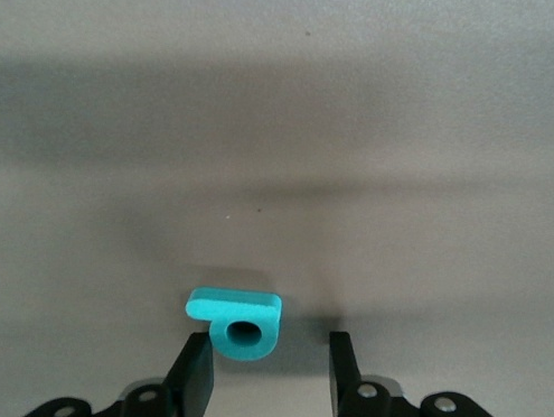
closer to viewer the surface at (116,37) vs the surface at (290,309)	the surface at (116,37)
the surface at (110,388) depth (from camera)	170 millimeters
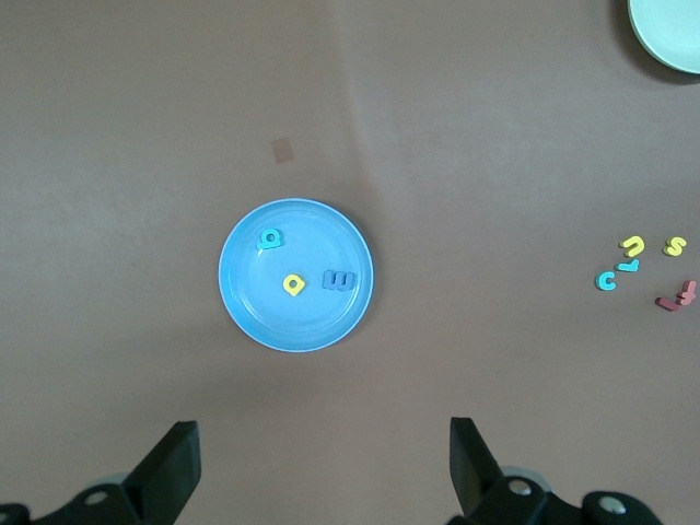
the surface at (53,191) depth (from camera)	558 millimeters
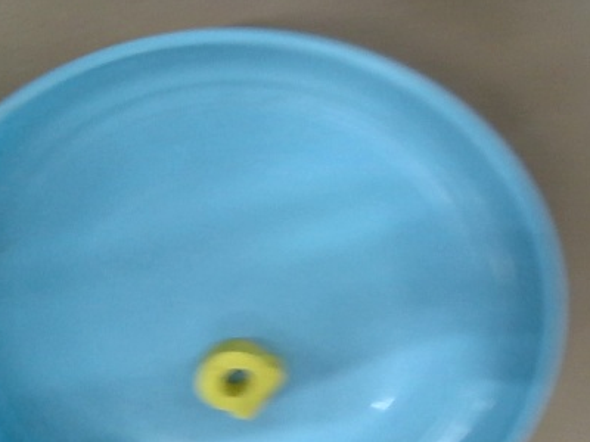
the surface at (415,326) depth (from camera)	194 millimeters
